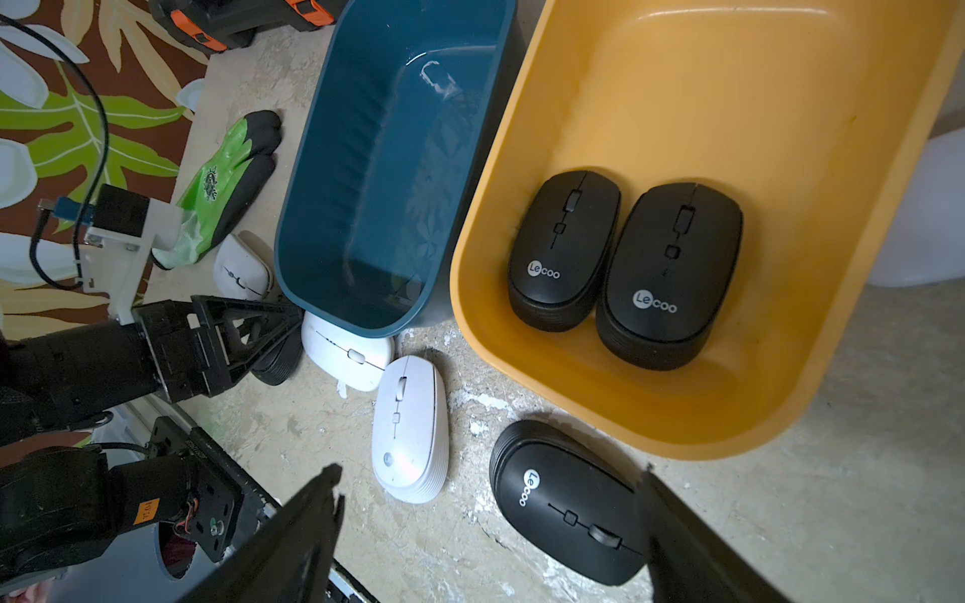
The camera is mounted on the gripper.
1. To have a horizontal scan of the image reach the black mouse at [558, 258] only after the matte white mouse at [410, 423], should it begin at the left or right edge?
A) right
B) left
B)
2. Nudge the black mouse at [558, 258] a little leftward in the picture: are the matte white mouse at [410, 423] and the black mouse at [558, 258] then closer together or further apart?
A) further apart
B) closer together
B)
